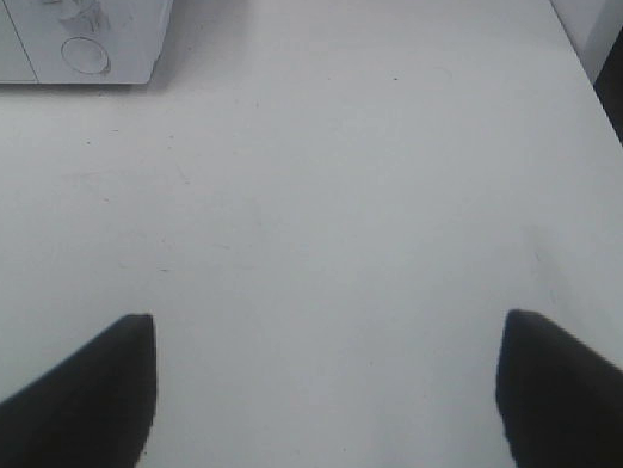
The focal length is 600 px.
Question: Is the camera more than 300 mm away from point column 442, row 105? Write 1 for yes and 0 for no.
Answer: 1

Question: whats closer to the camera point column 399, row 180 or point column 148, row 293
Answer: Point column 148, row 293

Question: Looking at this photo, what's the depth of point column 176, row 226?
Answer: 438 mm

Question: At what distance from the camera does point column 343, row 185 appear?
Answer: 462 mm

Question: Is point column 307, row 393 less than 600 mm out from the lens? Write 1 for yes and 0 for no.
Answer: 1

